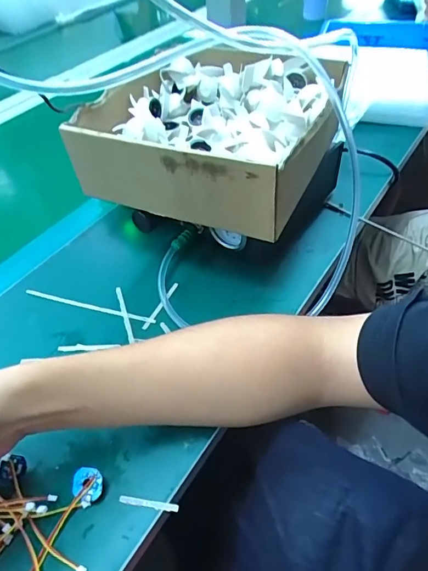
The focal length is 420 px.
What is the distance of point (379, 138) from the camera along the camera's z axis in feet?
1.77

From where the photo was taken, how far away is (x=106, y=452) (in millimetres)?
293

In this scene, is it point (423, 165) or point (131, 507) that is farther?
point (423, 165)

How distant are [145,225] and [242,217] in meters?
0.12

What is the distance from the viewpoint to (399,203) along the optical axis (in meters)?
1.13

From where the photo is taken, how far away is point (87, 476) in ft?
0.90

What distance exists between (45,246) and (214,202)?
0.644 feet

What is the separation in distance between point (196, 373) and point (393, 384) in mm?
116

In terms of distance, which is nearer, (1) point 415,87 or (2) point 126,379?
(2) point 126,379

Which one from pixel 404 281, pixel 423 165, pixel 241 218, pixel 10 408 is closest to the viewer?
pixel 10 408

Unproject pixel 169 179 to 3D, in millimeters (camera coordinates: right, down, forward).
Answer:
(-34, -82, 330)

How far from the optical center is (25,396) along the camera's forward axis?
0.23 metres

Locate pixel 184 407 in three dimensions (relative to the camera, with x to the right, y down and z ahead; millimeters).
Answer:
(-19, 78, 273)

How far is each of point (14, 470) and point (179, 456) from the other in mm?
109

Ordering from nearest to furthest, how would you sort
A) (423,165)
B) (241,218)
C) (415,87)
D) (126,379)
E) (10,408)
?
(10,408)
(126,379)
(241,218)
(415,87)
(423,165)

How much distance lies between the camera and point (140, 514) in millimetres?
270

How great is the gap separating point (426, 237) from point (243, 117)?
0.42 m

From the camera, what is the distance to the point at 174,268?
1.332 ft

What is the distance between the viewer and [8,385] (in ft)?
0.74

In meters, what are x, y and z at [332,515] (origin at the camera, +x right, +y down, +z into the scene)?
(0.109, 0.212, 0.391)

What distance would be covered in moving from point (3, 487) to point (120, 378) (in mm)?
107

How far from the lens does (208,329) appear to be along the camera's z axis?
27.6 cm

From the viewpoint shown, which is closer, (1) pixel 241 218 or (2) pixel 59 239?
(1) pixel 241 218
